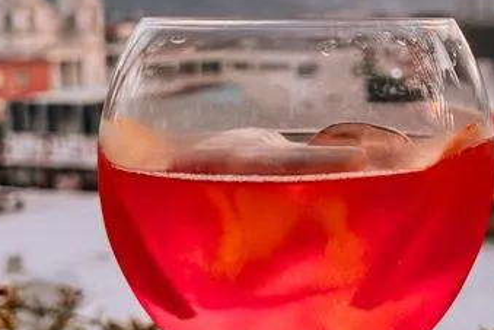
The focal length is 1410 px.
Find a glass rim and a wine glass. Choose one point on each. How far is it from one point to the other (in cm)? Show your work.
Glass rim: pixel (298, 22), depth ~ 37.9 cm
Wine glass: pixel (296, 189), depth ~ 36.4 cm
Gap across the image ~ 4.4 cm
Depth gap = 37.9 - 36.4 = 1.5 cm
Total distance = sqrt(gap across the image**2 + depth gap**2) = sqrt(4.4**2 + 1.5**2) = 4.6 cm
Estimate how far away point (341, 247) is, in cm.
36.6
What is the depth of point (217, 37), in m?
0.380
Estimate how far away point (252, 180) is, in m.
0.366
